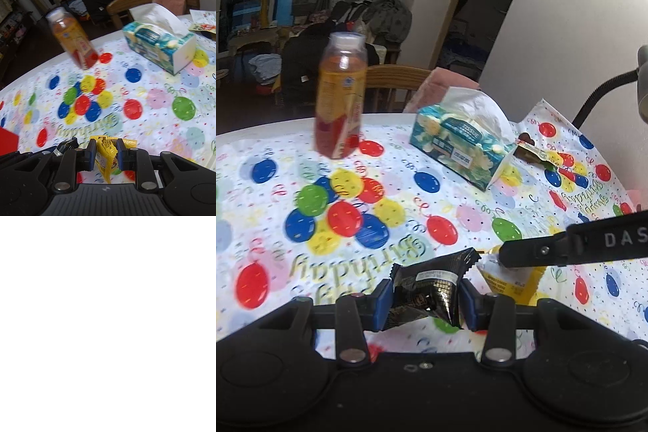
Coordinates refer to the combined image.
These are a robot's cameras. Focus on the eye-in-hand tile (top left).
Who is nearer to the camera, pixel (52,0) or the tissue box near (158,42)? The tissue box near (158,42).
Judge whether the red box near (1,143) lies more than 80 centimetres away from the camera. (yes/no) No.
I want to know how far the yellow pack near (105,159) is from the red box near (1,143). (in cm) Round it. Spell it out. Thirty-four centimetres.
Of pixel (19,39) and the yellow pack near (105,159), which lies nearer to the camera? The yellow pack near (105,159).
Compare pixel (162,76) with pixel (39,128): which one is closer to the camera? Pixel (162,76).
Compute the depth of pixel (34,147) in camera coordinates. (in cm) Round it. Spell it out. Thirty-four centimetres.
Now find how far pixel (90,50) is from the tissue box near (158,42). (in cm) Round it. Spell it out. Eighteen centimetres.
